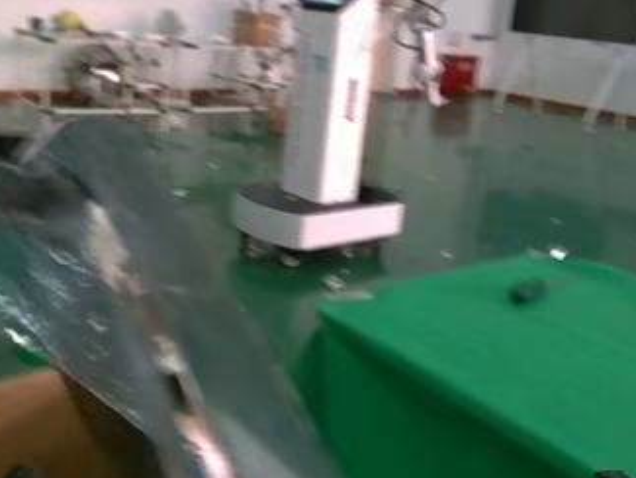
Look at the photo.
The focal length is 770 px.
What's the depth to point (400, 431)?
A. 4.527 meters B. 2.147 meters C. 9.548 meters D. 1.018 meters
D. 1.018 meters

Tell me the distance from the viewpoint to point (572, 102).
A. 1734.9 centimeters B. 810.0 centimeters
B. 810.0 centimeters

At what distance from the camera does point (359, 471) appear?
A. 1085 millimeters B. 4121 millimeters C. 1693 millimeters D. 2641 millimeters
A. 1085 millimeters

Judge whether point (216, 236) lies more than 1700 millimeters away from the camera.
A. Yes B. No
A. Yes

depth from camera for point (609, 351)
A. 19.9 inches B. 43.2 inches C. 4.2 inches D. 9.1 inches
B. 43.2 inches

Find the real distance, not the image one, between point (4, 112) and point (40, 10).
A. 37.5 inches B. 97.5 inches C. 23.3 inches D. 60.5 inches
A. 37.5 inches

